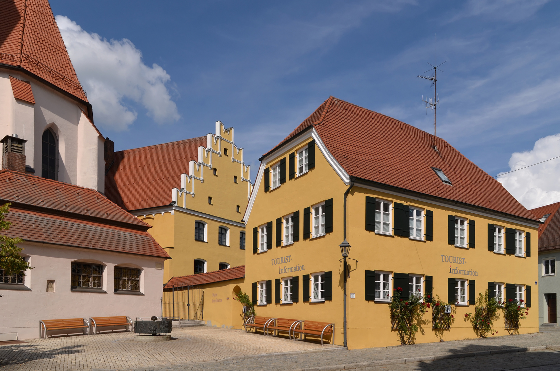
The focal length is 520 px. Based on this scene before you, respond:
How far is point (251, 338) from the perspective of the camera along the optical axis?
20562 mm

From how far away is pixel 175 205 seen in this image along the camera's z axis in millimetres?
34531

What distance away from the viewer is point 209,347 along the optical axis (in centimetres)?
1689

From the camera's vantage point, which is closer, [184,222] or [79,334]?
[79,334]

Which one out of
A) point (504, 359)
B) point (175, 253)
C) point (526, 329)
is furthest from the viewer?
point (175, 253)

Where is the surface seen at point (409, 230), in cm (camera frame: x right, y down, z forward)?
(509, 178, 2058)

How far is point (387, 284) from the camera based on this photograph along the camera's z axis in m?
19.7

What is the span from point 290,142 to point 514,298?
509 inches

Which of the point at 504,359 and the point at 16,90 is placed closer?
the point at 504,359

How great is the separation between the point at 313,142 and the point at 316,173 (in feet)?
4.37

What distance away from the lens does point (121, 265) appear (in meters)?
23.6

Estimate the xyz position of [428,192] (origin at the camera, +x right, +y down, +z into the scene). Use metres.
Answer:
(6.12, 0.29, 21.56)

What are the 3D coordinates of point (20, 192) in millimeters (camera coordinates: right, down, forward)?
(-10704, 276, 21562)

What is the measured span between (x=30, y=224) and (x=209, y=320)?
11232mm

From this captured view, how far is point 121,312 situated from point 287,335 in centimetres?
755

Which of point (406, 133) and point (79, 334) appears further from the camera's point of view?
point (406, 133)

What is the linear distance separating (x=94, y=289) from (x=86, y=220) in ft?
10.3

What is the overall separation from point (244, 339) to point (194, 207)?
17333 millimetres

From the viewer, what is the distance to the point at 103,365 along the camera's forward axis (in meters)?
13.0

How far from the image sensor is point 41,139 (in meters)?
28.2

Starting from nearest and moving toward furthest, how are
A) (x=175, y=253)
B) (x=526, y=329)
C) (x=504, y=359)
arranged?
1. (x=504, y=359)
2. (x=526, y=329)
3. (x=175, y=253)

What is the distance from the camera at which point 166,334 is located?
18.8m

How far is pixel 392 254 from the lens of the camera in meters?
19.8
